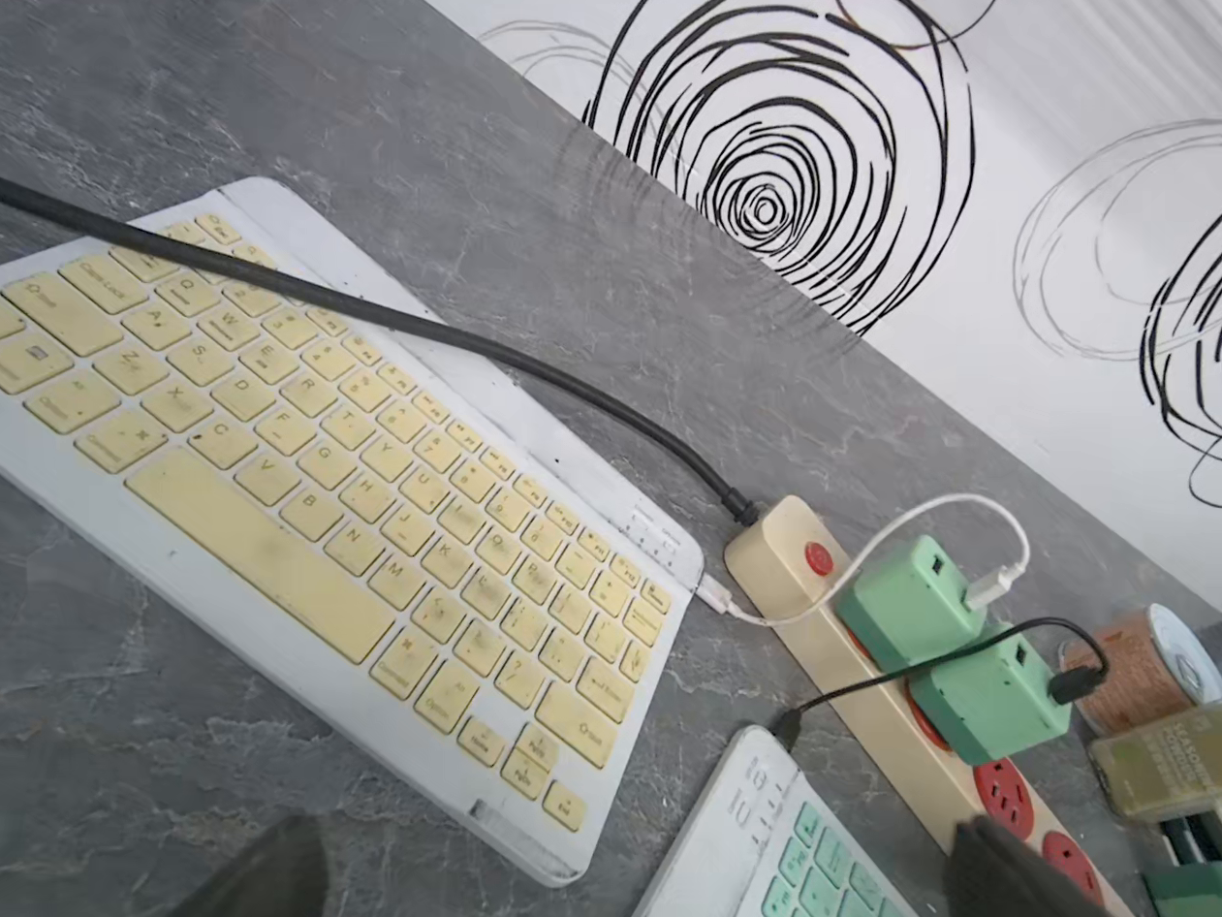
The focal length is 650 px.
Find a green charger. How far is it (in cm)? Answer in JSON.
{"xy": [908, 613], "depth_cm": 27.1}
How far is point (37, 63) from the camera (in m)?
0.247
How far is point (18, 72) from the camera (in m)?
0.241
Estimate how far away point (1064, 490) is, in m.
0.693
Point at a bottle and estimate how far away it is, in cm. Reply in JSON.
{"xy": [1218, 749], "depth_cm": 35.4}
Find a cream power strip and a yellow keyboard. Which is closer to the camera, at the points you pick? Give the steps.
Cream power strip: pixel (785, 555), depth ≈ 29.6 cm
Yellow keyboard: pixel (482, 609), depth ≈ 22.6 cm
Comparison: 22.6 < 29.6
Answer: yellow keyboard
